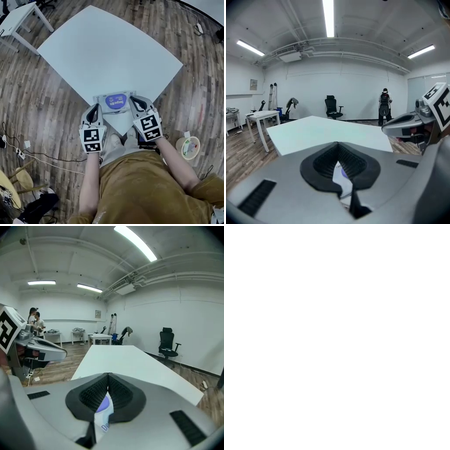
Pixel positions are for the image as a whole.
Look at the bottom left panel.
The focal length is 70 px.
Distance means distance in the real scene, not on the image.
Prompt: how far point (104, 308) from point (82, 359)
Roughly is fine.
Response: Roughly 406 cm.

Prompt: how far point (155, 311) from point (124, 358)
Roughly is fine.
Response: Roughly 268 cm.

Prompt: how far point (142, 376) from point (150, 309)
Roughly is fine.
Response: Roughly 292 cm.

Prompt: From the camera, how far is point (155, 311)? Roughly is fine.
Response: Roughly 230 cm.

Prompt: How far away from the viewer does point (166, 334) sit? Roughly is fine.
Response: Roughly 191 cm.

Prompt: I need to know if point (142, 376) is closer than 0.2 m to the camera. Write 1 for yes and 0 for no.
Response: 0

